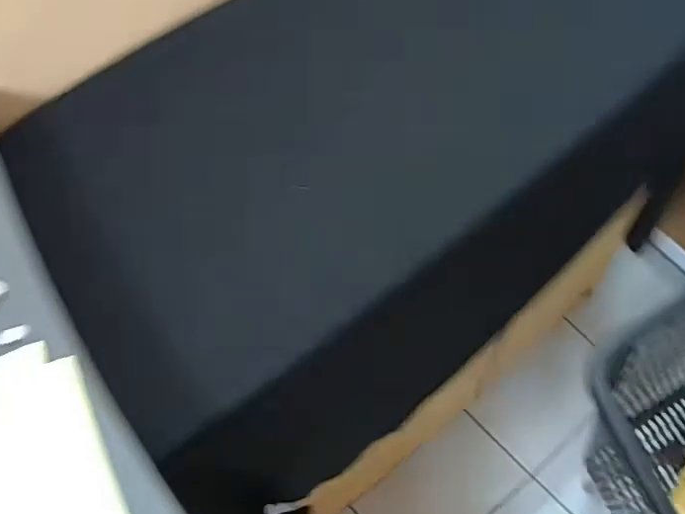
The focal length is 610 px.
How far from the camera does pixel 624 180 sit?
27.27 inches

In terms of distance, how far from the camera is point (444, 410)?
109.8 centimetres

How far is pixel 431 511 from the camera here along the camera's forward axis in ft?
3.756

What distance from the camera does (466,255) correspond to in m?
0.567
